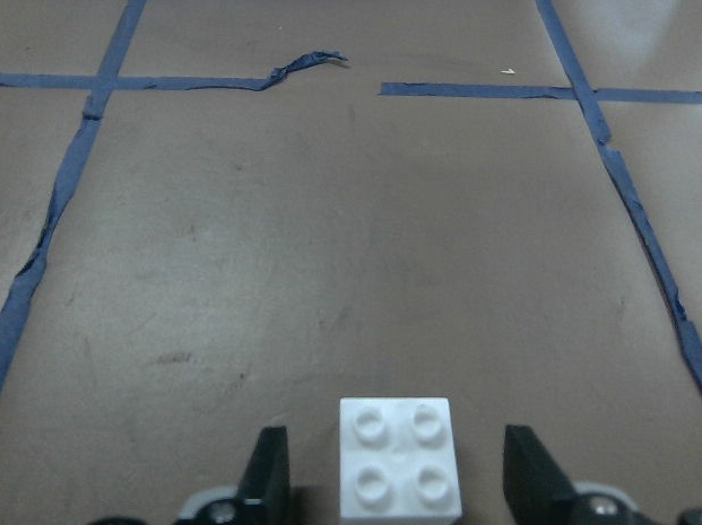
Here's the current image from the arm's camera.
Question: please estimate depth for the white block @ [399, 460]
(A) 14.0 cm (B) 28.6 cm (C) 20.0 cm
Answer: (A)

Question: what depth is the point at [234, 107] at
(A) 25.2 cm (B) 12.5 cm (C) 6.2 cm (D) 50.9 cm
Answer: (A)

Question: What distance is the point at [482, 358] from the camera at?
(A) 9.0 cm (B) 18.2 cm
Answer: (B)

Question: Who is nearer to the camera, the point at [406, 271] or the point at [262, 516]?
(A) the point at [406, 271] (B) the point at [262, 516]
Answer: (B)

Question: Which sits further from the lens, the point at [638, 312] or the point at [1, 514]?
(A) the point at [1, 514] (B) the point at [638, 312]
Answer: (B)

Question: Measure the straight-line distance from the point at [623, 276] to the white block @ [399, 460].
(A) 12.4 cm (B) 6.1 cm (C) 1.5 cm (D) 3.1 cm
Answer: (A)

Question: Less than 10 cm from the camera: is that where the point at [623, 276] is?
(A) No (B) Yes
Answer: (A)

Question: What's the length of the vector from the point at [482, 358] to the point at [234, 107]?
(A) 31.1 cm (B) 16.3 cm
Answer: (B)

